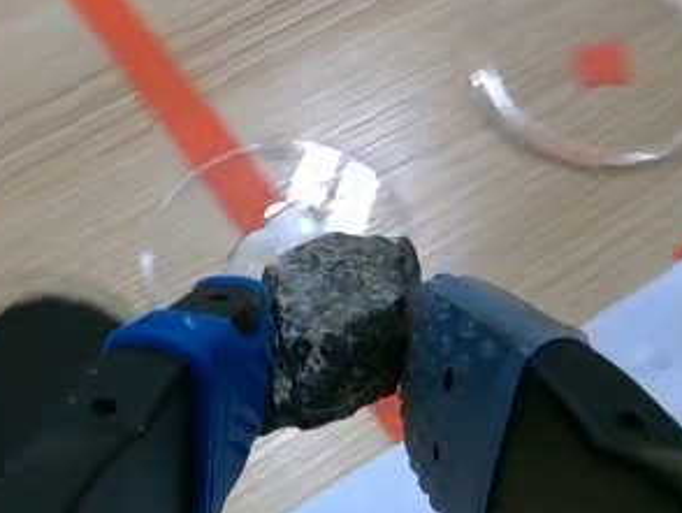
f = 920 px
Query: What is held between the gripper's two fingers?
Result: A dark grey rock
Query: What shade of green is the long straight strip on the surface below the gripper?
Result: It's orange-red, not green
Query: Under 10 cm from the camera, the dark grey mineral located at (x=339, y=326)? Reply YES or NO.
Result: NO
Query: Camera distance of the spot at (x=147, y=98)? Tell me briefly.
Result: Roughly 34.4 cm.
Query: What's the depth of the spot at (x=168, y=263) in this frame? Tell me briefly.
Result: 30.8 cm or so.
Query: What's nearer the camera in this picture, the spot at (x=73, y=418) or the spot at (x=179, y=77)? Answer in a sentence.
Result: The nearer one is the spot at (x=73, y=418).
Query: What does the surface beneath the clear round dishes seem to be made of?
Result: Wood, or a wood-look material
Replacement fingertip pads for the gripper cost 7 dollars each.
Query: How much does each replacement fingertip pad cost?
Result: 7 dollars
